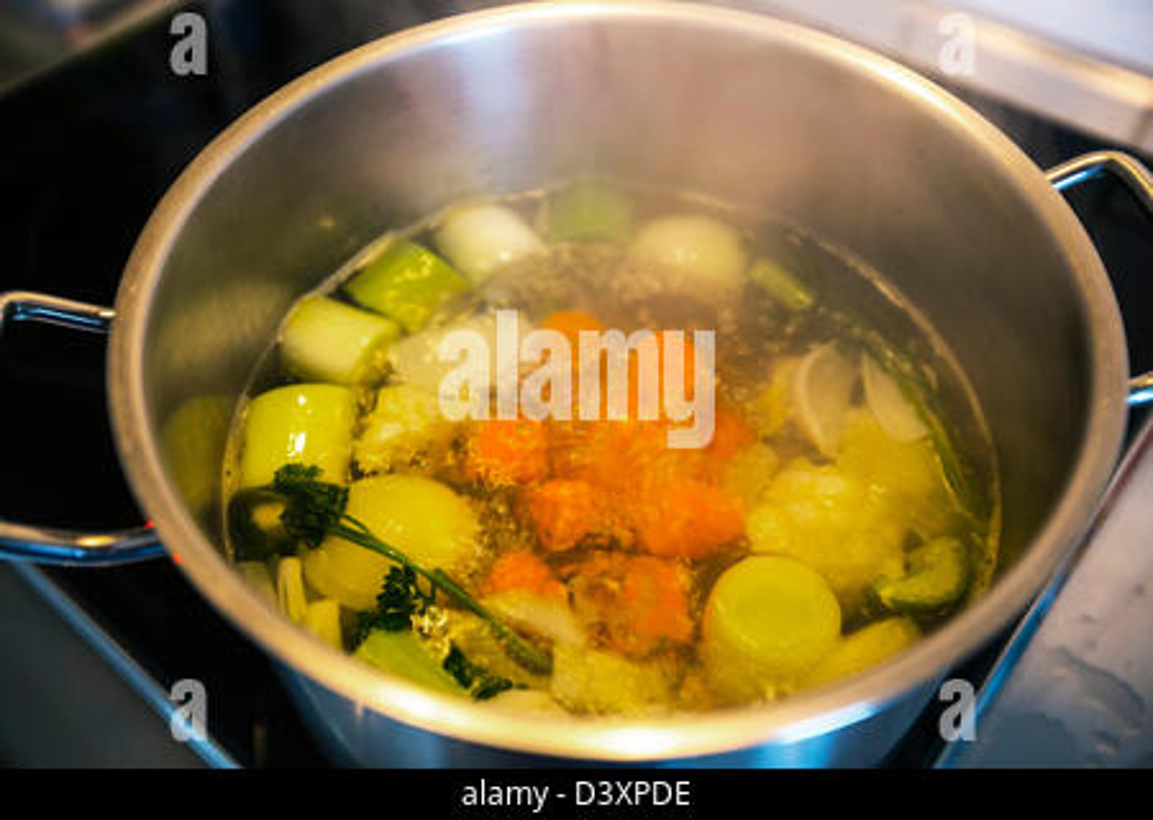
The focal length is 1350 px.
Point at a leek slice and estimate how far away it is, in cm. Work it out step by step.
Location: (406, 285)
Edges: (344, 288), (467, 280)
Size in pixels = √((467 - 344)² + (288 - 280)²) = 123 px
Physical size ≈ 3.8 cm
Distance from the camera = focal length · physical size / size in pixels = 1350 · 3.8 / 123 = 41.7 cm
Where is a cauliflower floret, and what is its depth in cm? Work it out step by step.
Location: (828, 526)
Edges: (764, 493), (900, 565)
Size in pixels = √((900 - 764)² + (565 - 493)²) = 154 px
Physical size ≈ 4.1 cm
Distance from the camera = focal length · physical size / size in pixels = 1350 · 4.1 / 154 = 35.9 cm
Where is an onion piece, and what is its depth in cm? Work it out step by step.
Location: (693, 252)
Edges: (636, 234), (744, 270)
Size in pixels = √((744 - 636)² + (270 - 234)²) = 114 px
Physical size ≈ 3.6 cm
Distance from the camera = focal length · physical size / size in pixels = 1350 · 3.6 / 114 = 42.6 cm
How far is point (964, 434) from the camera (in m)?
0.402
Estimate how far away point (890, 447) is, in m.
0.387
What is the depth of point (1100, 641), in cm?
36.5
